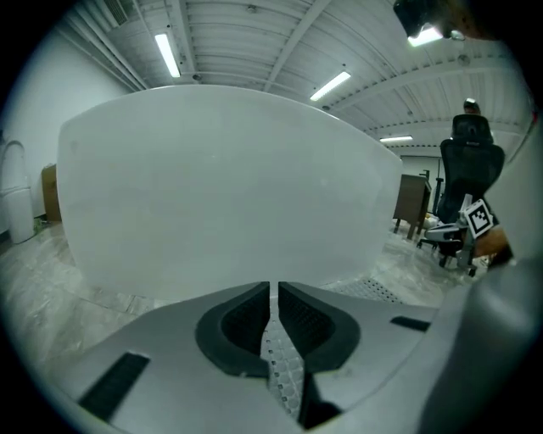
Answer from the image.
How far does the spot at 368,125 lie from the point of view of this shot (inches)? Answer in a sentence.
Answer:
The spot at 368,125 has a depth from the camera of 124.2 in.
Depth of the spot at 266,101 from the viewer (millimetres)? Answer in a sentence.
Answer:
The estimated depth of the spot at 266,101 from the camera is 230 mm.
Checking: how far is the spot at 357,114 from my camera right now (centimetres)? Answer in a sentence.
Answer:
From the lens, the spot at 357,114 is about 281.1 cm away.
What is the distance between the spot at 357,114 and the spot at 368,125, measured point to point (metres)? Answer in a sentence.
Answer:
A straight line from the spot at 357,114 to the spot at 368,125 would be 0.760 m long.
